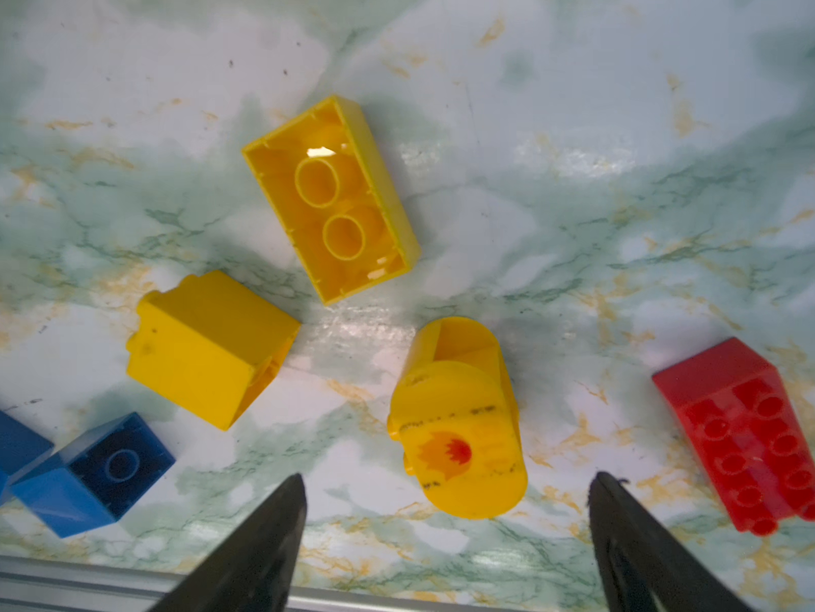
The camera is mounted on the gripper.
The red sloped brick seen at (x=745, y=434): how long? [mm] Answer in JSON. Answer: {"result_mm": 64}
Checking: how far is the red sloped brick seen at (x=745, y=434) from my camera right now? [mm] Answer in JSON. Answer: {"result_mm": 118}
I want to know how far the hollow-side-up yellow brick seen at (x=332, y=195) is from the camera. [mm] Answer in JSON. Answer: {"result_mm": 101}
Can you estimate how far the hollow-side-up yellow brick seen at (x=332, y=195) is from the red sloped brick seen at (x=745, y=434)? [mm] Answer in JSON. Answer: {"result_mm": 156}
